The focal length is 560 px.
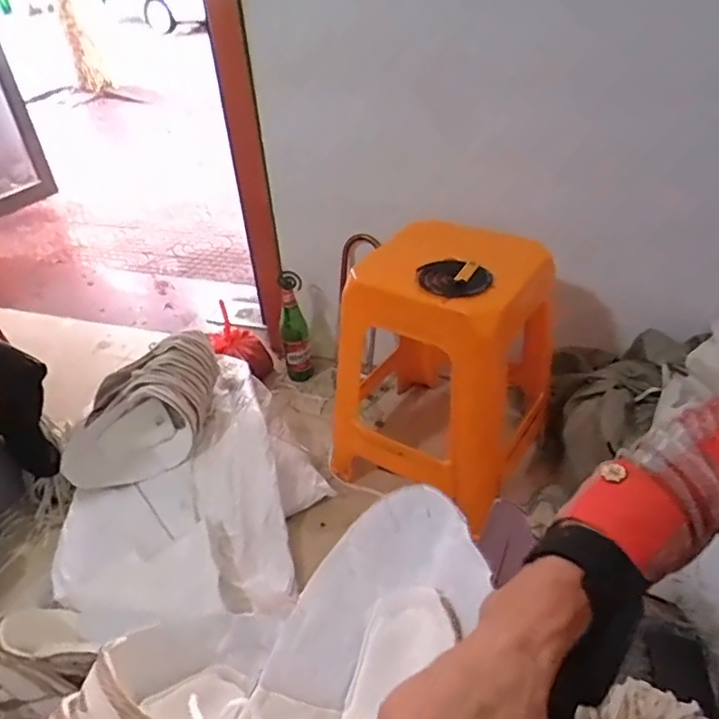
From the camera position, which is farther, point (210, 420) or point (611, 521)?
point (210, 420)

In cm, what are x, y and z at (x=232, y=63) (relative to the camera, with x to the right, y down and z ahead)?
(-27.3, -63.3, 122.9)

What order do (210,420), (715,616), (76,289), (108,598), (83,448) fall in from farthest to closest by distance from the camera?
(76,289)
(210,420)
(83,448)
(108,598)
(715,616)

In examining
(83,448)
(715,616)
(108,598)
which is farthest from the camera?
(83,448)

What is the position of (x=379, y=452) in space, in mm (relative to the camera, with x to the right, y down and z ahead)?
(40, 188, 1127)

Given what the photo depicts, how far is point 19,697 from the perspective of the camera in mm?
764

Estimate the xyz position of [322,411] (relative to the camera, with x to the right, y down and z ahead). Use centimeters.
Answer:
(-9.8, 13.9, 146.9)

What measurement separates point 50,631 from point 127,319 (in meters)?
1.21

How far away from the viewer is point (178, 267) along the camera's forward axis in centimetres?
231.9

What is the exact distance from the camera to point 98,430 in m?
1.12

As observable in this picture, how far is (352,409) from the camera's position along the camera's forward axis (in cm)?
112.1

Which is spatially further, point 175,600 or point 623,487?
point 175,600

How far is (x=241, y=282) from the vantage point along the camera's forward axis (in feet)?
7.07

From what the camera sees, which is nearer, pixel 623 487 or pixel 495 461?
pixel 623 487

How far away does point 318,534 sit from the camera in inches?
44.73

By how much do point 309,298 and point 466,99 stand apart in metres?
0.59

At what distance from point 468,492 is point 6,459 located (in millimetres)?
978

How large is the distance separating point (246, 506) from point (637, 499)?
2.918 ft

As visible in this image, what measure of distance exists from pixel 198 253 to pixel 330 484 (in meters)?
1.60

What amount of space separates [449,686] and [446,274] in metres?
0.74

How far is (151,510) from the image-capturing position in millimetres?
1085

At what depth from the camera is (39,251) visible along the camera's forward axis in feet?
8.28

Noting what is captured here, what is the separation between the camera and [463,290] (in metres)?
0.91
